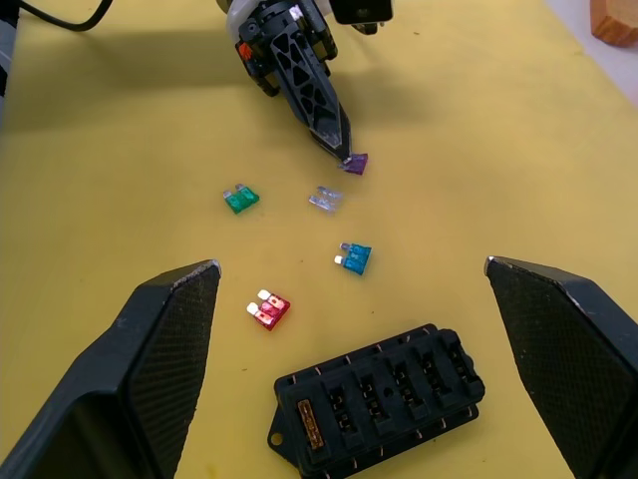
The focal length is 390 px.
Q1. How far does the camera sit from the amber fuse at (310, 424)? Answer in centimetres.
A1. The camera is 16.6 centimetres from the amber fuse at (310, 424).

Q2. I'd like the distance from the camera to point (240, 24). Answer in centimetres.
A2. I'd say 25.8 centimetres.

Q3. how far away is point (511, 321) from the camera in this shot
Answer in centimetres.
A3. The depth is 9.2 centimetres.

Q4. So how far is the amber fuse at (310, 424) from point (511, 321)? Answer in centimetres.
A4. Just about 10.7 centimetres.

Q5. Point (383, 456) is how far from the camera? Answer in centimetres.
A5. It's roughly 17.8 centimetres from the lens.

